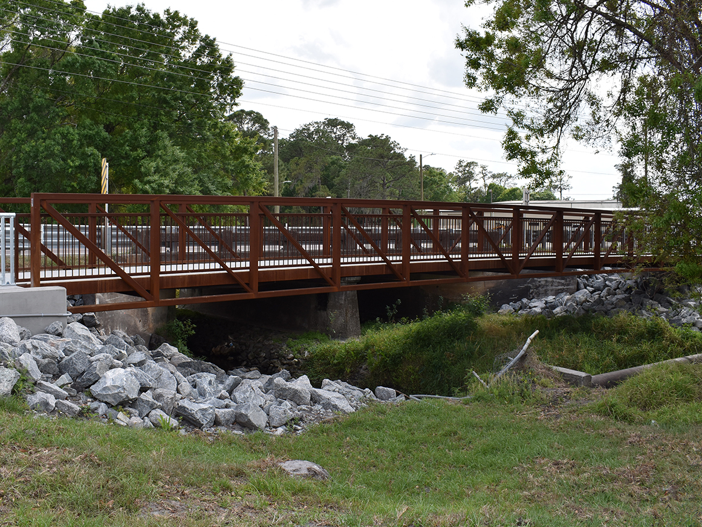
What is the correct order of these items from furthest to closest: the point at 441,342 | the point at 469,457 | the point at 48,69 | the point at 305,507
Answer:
1. the point at 48,69
2. the point at 441,342
3. the point at 469,457
4. the point at 305,507

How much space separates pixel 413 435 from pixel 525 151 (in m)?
9.12

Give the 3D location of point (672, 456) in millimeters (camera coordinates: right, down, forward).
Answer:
(3699, 2223, 7287)

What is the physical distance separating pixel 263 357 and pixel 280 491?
13.1 m

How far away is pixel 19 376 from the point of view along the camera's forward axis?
7.30 m

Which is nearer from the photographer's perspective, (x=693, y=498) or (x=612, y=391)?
(x=693, y=498)

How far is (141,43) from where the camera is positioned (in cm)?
3265

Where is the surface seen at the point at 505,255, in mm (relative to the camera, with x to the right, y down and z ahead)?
(4490, -233, 18033)

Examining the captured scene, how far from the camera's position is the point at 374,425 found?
932 centimetres

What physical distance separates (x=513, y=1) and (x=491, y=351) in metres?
8.61

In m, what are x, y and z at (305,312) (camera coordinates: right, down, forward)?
(-1.43, 1.53, 19.19)

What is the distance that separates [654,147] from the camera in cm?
1178

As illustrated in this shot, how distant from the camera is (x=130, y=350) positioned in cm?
1116

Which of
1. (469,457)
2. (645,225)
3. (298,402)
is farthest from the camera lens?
(645,225)

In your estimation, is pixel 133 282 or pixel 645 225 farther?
pixel 645 225

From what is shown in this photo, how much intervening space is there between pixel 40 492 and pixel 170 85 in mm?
31397

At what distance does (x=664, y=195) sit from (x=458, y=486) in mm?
8101

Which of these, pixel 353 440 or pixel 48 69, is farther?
pixel 48 69

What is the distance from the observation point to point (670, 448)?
7.63 meters

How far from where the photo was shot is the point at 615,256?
20.8 meters

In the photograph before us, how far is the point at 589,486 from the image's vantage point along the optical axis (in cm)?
648

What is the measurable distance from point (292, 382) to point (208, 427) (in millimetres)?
2568

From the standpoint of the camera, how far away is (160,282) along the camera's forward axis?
1180 centimetres
